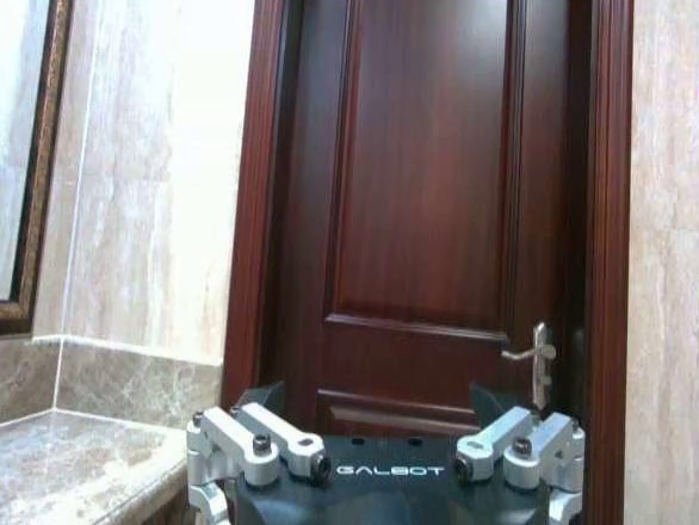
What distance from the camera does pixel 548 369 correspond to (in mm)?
878

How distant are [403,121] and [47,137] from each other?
79.0 cm

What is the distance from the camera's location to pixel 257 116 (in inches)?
34.94

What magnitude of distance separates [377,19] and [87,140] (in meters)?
0.748

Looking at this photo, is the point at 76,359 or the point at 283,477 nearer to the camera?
the point at 283,477

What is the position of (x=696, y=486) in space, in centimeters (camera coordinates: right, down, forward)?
(68.8, 33.3, 75.2)

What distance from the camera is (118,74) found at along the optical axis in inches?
37.72

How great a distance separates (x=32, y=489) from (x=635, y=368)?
41.88 inches

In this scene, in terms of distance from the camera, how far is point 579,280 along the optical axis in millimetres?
840

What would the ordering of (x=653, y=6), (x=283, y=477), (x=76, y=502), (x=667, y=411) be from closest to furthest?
(x=283, y=477) → (x=76, y=502) → (x=667, y=411) → (x=653, y=6)

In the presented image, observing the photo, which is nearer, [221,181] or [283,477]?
[283,477]

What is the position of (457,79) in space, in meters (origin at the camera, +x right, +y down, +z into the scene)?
(0.272, -0.346, 0.973)

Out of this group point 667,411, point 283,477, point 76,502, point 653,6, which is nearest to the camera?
point 283,477

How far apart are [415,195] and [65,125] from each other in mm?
836

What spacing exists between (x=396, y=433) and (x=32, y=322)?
78.8cm

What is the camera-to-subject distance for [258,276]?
0.846 meters

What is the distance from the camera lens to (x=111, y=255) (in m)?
0.908

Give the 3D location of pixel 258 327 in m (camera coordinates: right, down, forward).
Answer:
(-0.196, 0.105, 0.840)

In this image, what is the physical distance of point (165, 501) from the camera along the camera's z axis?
2.113ft

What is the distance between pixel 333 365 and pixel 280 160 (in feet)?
1.257

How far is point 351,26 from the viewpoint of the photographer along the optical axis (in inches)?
39.63

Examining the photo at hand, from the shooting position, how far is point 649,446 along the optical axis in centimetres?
76.5

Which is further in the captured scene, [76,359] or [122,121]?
[122,121]
